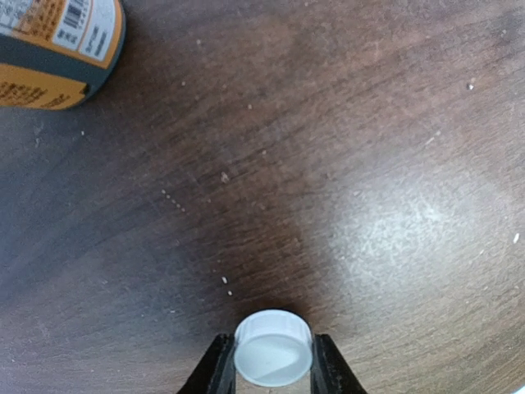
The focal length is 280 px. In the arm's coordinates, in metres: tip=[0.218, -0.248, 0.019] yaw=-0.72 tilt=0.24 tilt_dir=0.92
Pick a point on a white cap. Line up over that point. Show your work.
White cap: pixel (272, 357)
Where the gripper would land: (272, 348)
Offset right in the picture: about 0.000 m
Offset up in the picture: about 0.004 m
Picture right, in the arm's axes = (cos(yaw), sin(yaw)) = (cos(-0.72), sin(-0.72)) = (0.752, -0.659)
Picture up, in the arm's axes = (-sin(yaw), cos(yaw)) = (0.659, 0.752)
Move = offset right * picture right + offset up * picture up = 0.000 * (0.752, -0.659) + 0.004 * (0.659, 0.752) = (0.003, 0.003) m
Goal = tip + move = (0.218, -0.248) + (0.003, 0.003) = (0.221, -0.245) m
Distance to move = sqrt(0.003^2 + 0.003^2) = 0.004 m
Already lined up (within 0.02 m)? 0.004 < 0.02, so yes
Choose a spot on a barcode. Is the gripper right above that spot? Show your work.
Barcode: pixel (74, 14)
Where the gripper would land: (272, 348)
Offset right in the picture: about -0.054 m
Offset up in the picture: about 0.111 m
Picture right, in the arm's axes = (cos(yaw), sin(yaw)) = (cos(-0.72), sin(-0.72)) = (0.752, -0.659)
Picture up, in the arm's axes = (-sin(yaw), cos(yaw)) = (0.659, 0.752)
Move = offset right * picture right + offset up * picture up = -0.054 * (0.752, -0.659) + 0.111 * (0.659, 0.752) = (0.033, 0.119) m
Goal = tip + move = (0.218, -0.248) + (0.033, 0.119) = (0.251, -0.129) m
Distance to move = sqrt(0.033^2 + 0.119^2) = 0.123 m
Lined up (within 0.02 m)? 0.123 >= 0.02, so no
